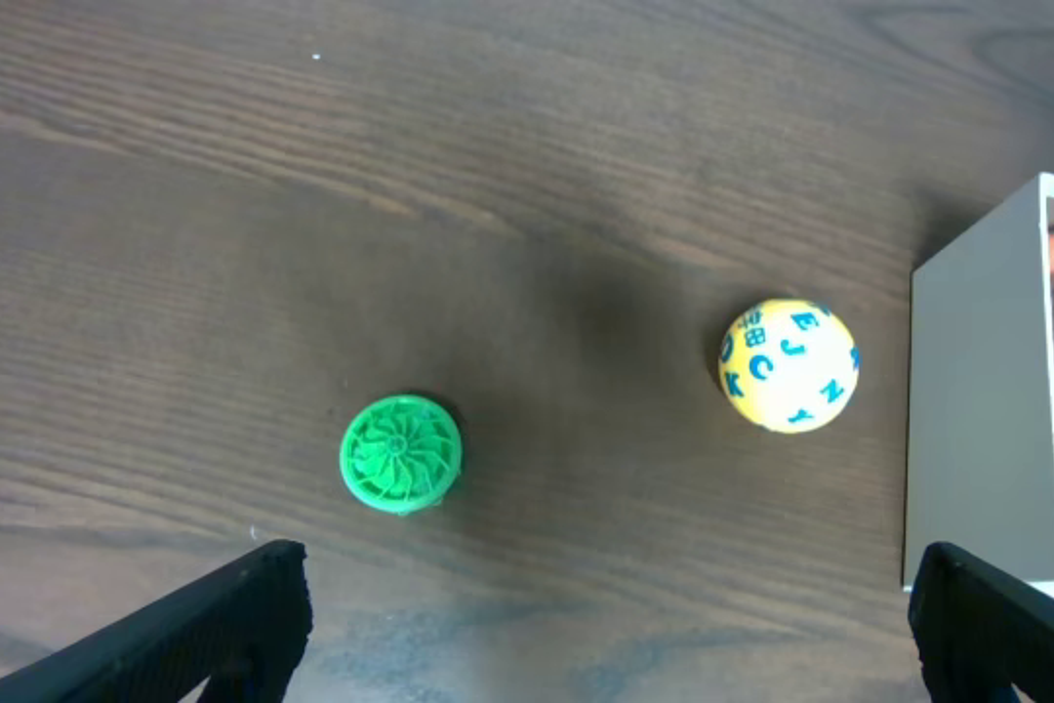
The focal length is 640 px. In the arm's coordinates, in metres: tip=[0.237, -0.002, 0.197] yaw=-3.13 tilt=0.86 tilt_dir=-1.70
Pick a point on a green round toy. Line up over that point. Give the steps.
Green round toy: pixel (405, 442)
Spot straight below the gripper: (523, 600)
Offset right in the picture ≈ -0.057 m
Offset up in the picture ≈ 0.064 m
Picture right, in the arm's axes = (cos(yaw), sin(yaw)) = (cos(-3.13), sin(-3.13)) = (-1.000, -0.012)
Picture up, in the arm's axes = (-sin(yaw), cos(yaw)) = (0.012, -1.000)
Move = offset right × picture right + offset up × picture up = -0.057 × (-1.000, -0.012) + 0.064 × (0.012, -1.000) = (0.058, -0.063) m
New position = tip + move = (0.237, -0.002) + (0.058, -0.063) = (0.295, -0.065) m
Distance to move = √(0.058² + (-0.063)²) = 0.086 m
Already lined up (within 0.02 m)? 0.086 ≥ 0.02, so no
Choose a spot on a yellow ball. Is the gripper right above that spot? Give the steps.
Yellow ball: pixel (789, 350)
Spot straight below the gripper: (523, 600)
Offset right in the picture ≈ 0.108 m
Offset up in the picture ≈ 0.105 m
Picture right, in the arm's axes = (cos(yaw), sin(yaw)) = (cos(-3.13), sin(-3.13)) = (-1.000, -0.012)
Picture up, in the arm's axes = (-sin(yaw), cos(yaw)) = (0.012, -1.000)
Move = offset right × picture right + offset up × picture up = 0.108 × (-1.000, -0.012) + 0.105 × (0.012, -1.000) = (-0.107, -0.106) m
New position = tip + move = (0.237, -0.002) + (-0.107, -0.106) = (0.130, -0.108) m
Distance to move = √((-0.107)² + (-0.106)²) = 0.151 m
Lined up (within 0.02 m)? 0.151 ≥ 0.02, so no
